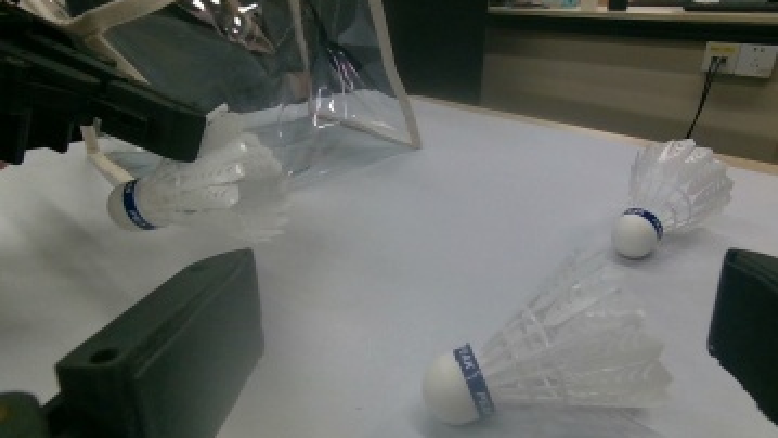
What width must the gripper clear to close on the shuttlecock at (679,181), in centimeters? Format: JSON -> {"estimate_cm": 6.8}
